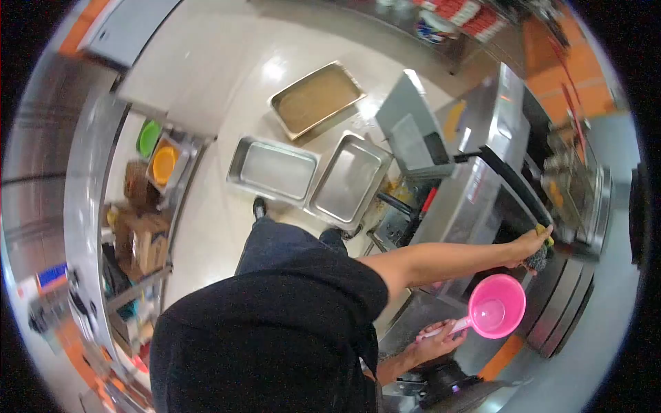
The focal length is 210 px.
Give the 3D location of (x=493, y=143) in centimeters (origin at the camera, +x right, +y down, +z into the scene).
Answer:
(49.3, -20.9, 43.3)

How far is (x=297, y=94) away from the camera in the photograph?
113.1 cm

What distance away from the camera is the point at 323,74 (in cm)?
107.7

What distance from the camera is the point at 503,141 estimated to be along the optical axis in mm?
418

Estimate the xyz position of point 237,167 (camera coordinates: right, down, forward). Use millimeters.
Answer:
(-549, -311, 1251)

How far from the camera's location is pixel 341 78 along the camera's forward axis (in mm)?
1076

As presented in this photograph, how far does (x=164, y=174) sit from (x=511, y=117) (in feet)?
5.76

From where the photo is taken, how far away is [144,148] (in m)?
1.04

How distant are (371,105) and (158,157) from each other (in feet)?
5.00

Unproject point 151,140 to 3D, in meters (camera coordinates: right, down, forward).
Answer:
(-1.180, -0.521, 1.030)

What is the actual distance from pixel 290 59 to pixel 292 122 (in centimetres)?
66.8

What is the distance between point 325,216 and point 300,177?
0.29 m

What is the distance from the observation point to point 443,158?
2.129 ft

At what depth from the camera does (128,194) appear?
3.460 ft

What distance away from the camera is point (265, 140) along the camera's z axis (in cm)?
127.9

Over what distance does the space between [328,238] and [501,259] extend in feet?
3.29

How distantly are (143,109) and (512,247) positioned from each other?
2.00m

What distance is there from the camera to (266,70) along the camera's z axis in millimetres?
1299
